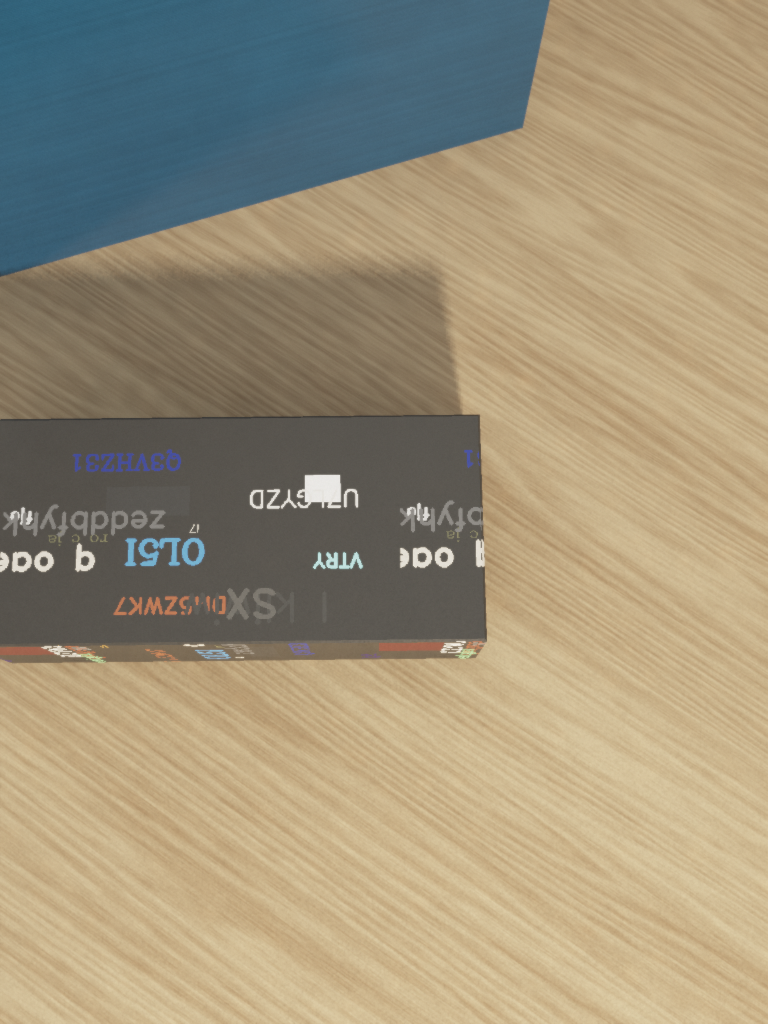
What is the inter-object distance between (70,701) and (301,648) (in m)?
0.094

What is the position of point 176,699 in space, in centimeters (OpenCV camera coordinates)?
(-7.6, 6.8, 42.1)

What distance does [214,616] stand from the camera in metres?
0.379

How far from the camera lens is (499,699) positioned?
422 mm

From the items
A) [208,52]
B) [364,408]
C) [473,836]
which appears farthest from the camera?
[364,408]

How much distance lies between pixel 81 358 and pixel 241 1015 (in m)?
0.249

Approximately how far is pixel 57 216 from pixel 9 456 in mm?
101

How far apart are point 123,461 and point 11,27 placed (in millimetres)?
137

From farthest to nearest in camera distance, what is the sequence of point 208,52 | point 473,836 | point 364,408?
point 364,408, point 473,836, point 208,52

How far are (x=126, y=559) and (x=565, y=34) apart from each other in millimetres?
290

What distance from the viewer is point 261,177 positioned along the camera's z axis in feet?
1.479

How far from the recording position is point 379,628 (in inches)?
14.87

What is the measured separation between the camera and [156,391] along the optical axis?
0.449m

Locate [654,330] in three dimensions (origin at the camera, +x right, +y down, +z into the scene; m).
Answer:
(0.107, -0.072, 0.456)

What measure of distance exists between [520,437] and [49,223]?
196 millimetres

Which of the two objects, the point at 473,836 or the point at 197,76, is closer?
the point at 197,76

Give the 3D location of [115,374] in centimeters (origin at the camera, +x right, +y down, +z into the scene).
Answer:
(-10.5, -5.4, 45.1)

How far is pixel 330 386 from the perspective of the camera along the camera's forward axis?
0.450m

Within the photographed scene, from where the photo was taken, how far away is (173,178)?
43.2 cm

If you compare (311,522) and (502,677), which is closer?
(311,522)

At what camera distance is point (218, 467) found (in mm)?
391

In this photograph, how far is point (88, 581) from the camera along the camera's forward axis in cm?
38.1
